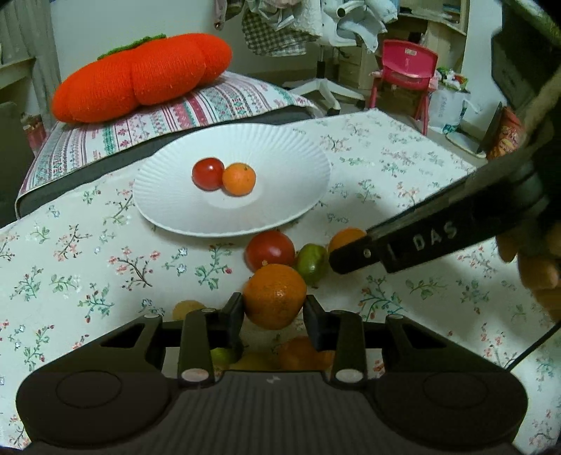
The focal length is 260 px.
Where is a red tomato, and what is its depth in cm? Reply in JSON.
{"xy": [207, 171], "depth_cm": 27.1}
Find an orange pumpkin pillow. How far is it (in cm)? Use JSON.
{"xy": [156, 71], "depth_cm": 29.5}
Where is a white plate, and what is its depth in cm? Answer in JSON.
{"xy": [293, 169], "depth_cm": 29.0}
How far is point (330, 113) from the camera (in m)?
1.25
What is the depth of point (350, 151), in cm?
37.5
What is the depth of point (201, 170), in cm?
27.1
